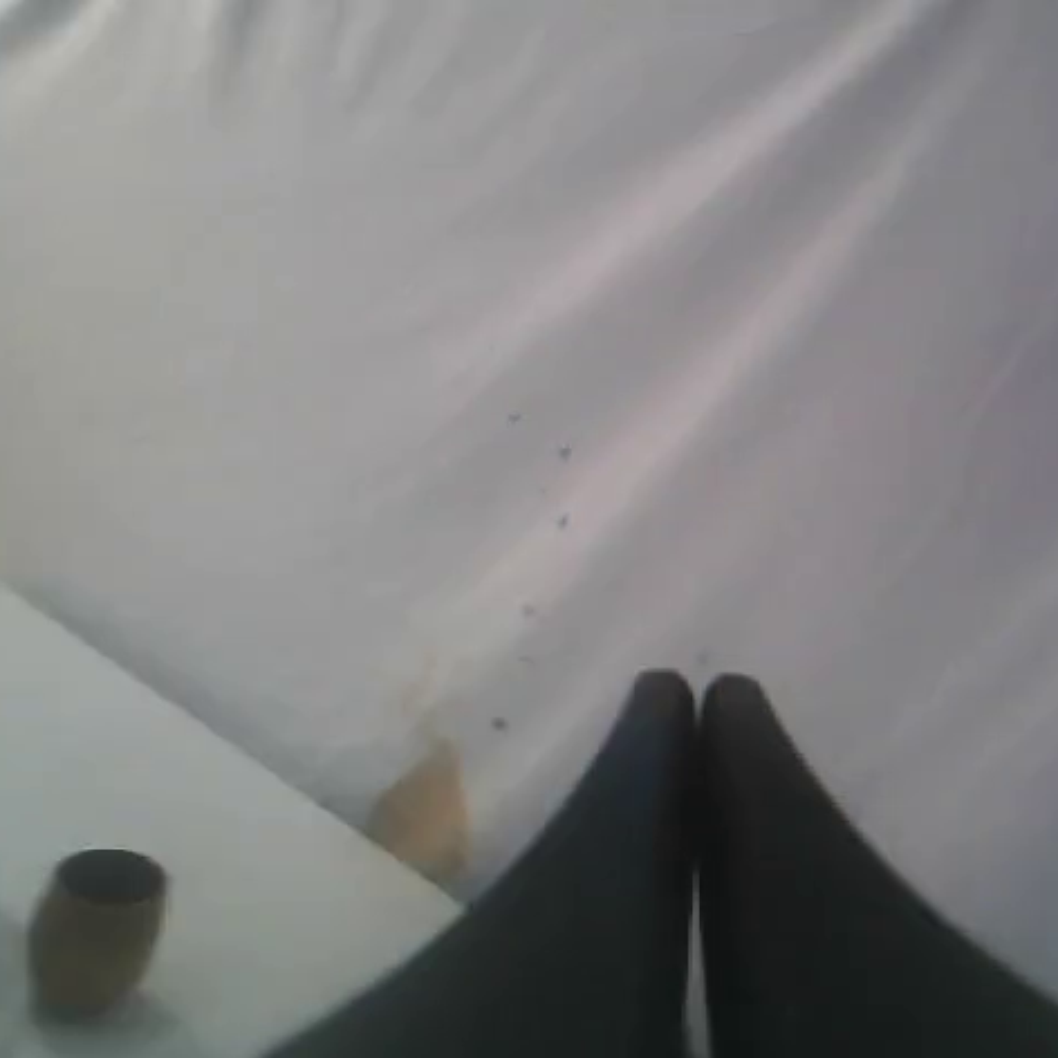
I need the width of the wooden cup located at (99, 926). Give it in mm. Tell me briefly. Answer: Around 76 millimetres across.
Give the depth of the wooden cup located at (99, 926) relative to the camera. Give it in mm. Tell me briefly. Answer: Roughly 649 millimetres.
